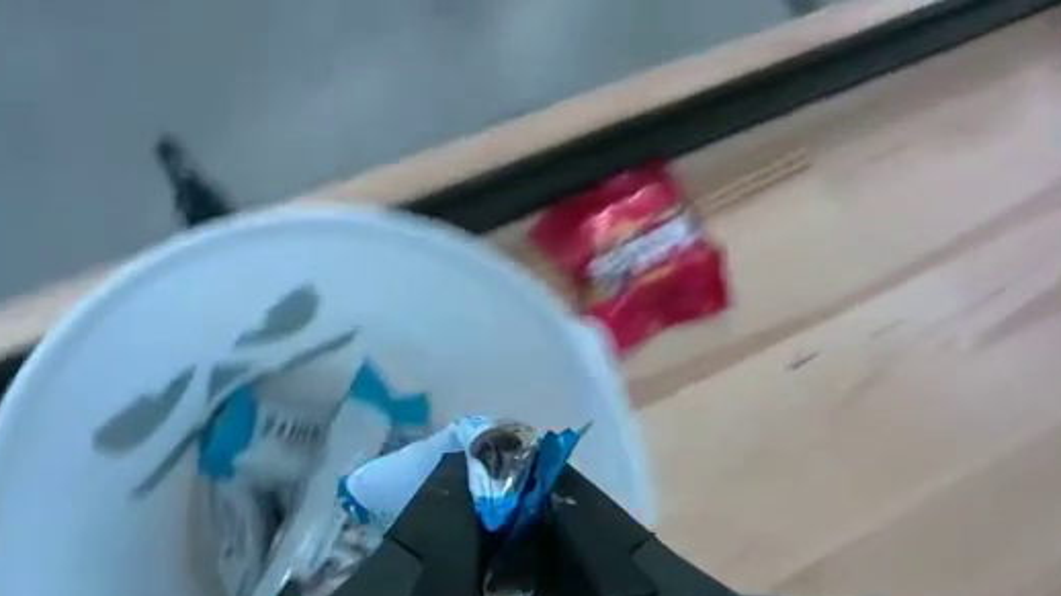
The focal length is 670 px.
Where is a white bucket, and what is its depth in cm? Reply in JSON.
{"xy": [74, 545], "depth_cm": 16.9}
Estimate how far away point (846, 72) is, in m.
0.31
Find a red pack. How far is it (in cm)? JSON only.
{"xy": [621, 236], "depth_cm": 27.6}
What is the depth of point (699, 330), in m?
0.29
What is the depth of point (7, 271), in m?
1.10
